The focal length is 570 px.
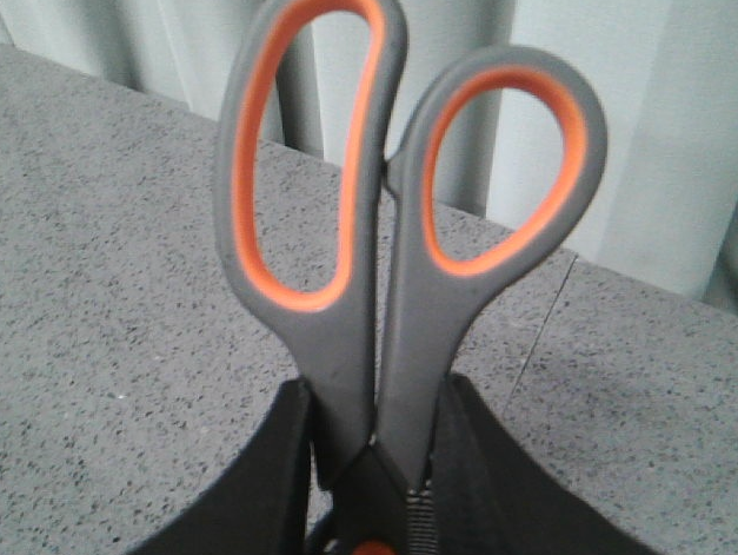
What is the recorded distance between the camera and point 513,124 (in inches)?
12.36

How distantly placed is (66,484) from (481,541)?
0.218 m

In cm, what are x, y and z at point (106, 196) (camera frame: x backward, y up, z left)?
(-36.1, 5.0, 16.3)

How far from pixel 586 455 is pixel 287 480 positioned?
0.664 ft

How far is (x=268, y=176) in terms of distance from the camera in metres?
0.378

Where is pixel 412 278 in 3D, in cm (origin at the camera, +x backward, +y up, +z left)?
(-12.1, 0.0, -0.9)

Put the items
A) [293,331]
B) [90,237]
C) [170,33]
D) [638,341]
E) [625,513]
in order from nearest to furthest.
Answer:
[293,331]
[625,513]
[638,341]
[90,237]
[170,33]

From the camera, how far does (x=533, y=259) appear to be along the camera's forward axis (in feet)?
0.422

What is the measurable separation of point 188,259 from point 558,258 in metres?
0.209

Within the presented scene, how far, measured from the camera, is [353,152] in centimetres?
11.7

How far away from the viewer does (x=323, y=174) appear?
1.246 feet

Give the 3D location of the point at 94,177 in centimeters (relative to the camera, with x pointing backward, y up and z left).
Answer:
(-37.3, 6.4, 17.5)

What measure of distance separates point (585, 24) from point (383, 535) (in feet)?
0.769

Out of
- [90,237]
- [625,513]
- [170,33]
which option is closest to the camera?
[625,513]

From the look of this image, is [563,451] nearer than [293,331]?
No

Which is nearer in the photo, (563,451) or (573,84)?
(573,84)

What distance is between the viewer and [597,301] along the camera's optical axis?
30.7cm

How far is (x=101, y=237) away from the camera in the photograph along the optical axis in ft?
1.100

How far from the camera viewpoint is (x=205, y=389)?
0.267 m

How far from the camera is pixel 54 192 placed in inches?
14.24

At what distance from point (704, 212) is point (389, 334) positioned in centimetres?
24.7

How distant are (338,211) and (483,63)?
0.792ft

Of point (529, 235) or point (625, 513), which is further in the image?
point (625, 513)
